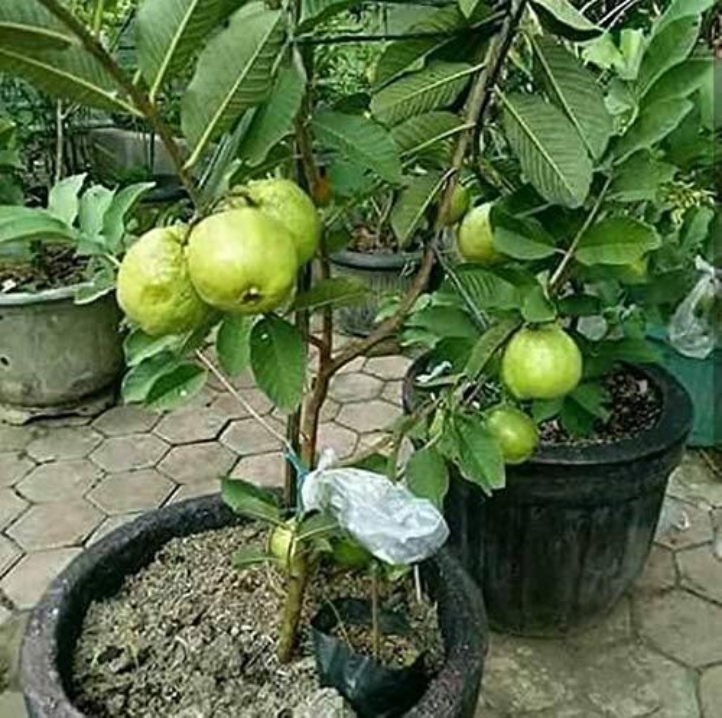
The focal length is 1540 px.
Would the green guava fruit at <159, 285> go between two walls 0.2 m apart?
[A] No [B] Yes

[B] Yes

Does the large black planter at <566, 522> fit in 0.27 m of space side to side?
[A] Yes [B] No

[B] No

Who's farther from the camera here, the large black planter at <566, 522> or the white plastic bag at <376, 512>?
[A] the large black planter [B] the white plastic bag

[A] the large black planter

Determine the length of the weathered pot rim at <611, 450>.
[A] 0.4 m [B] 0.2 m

[A] 0.4 m

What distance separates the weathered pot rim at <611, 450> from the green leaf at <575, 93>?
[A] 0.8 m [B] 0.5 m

[A] 0.8 m

